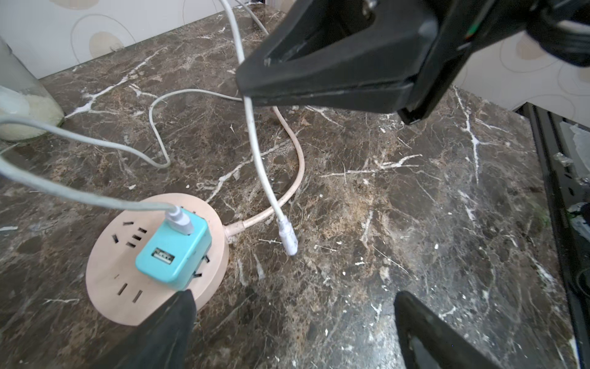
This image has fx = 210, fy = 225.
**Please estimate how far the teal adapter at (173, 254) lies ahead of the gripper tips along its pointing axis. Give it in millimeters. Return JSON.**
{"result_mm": 30}

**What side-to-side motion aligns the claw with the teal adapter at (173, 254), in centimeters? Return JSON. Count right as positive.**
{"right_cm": -7.1}

